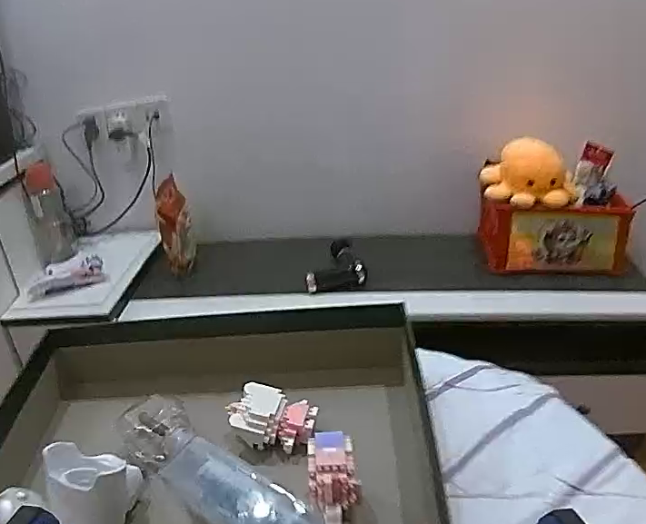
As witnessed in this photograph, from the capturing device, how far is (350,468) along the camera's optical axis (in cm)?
26.8

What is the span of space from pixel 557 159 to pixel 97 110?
1.063 m

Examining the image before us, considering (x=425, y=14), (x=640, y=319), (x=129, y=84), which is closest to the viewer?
(x=640, y=319)

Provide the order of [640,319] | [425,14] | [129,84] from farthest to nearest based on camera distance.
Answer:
[129,84] → [425,14] → [640,319]

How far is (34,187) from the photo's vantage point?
123.7cm

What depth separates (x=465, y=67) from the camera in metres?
1.192

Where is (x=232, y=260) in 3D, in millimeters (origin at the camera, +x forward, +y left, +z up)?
(1305, 212, 6)

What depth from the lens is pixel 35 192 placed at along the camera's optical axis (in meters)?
1.241

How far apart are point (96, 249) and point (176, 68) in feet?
1.616

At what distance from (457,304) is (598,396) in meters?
0.390

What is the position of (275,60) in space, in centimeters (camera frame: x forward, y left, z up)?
(121.5, 10.1, 46.1)

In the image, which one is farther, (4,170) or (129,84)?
(129,84)

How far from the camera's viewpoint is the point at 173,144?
4.312 feet

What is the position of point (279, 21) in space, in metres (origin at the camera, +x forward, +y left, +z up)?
(1.174, 0.090, 0.544)

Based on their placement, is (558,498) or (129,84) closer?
(558,498)

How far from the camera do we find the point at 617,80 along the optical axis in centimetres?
115.8

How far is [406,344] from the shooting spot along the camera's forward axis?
37.8cm

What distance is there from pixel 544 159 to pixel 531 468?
89.8 centimetres

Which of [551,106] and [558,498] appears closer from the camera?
[558,498]

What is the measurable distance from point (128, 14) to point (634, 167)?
1.265 metres

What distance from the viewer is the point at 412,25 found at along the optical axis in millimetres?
1161

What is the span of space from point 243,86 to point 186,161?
0.765 feet

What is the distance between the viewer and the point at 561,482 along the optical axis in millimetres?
301
